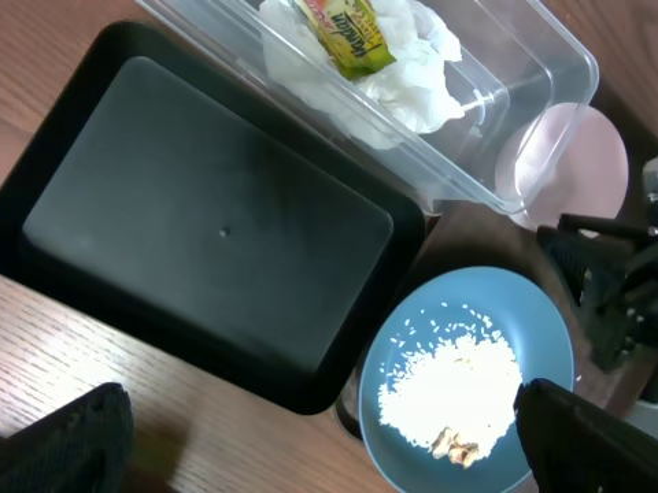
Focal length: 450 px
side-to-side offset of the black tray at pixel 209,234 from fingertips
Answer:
0.089 m left
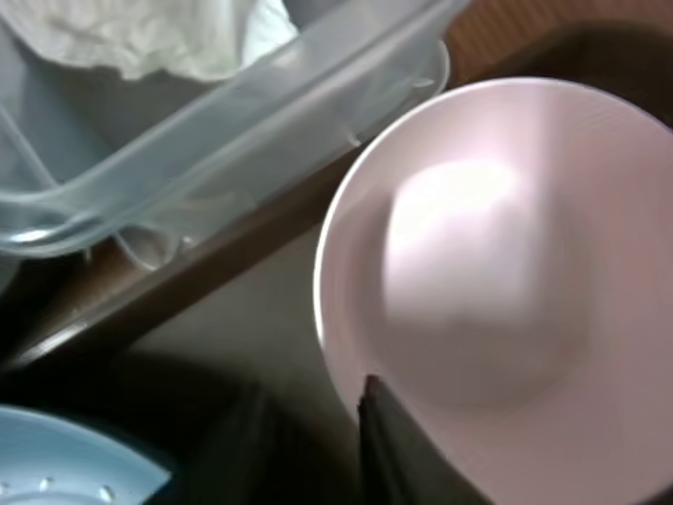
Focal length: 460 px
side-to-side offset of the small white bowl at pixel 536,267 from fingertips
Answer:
0.077 m right
